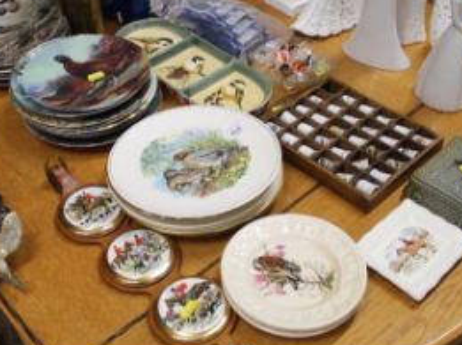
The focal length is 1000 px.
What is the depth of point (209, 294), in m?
1.31
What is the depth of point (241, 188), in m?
1.40
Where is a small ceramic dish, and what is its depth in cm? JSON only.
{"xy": [415, 248], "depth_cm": 134.2}
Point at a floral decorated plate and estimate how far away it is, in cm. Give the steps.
Position in the image: (193, 163)
Opposite edges: (108, 170), (280, 154)
Size in pixels = sqrt((280 - 108)^2 + (170 - 154)^2) = 173 px
True size ≈ 25.1 cm
Distance = focal length * true size / size in pixels = 1000 * 25.1 / 173 = 145.1 cm
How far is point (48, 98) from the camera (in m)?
1.55
